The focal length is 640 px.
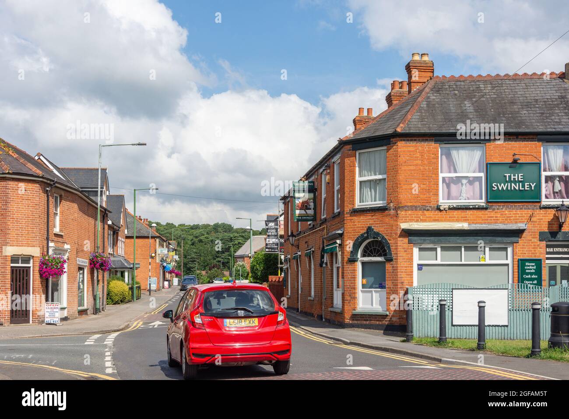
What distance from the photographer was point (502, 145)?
21.9 m

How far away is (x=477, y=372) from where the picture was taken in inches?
441

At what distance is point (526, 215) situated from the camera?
856 inches

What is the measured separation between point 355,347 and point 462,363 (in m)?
4.82

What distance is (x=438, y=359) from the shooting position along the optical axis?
13617 mm

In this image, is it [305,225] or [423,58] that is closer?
[423,58]

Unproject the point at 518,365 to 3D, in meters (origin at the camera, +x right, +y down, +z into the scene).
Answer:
(4.52, 3.01, 12.41)

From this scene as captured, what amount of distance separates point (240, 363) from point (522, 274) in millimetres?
14008

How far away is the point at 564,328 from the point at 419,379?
218 inches

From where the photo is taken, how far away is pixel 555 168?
22.0m

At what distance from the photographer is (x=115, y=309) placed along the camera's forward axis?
39.8 metres

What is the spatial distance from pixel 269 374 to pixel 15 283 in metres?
18.5

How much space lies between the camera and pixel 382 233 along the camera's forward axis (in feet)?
72.6

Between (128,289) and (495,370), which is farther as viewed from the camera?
(128,289)

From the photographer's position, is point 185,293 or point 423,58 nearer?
point 185,293

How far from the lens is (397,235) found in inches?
854

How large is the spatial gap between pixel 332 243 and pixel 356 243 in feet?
6.01

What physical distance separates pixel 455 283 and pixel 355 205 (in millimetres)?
5006

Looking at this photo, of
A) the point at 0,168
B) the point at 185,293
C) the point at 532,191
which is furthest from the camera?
the point at 0,168

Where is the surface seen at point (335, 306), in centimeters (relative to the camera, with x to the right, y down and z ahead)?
(202, 380, 2523)

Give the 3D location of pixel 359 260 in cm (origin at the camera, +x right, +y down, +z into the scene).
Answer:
(266, 182, 2278)

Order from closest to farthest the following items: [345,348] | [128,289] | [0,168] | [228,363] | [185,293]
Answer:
[228,363], [185,293], [345,348], [0,168], [128,289]

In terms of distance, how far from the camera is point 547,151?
22.0 metres
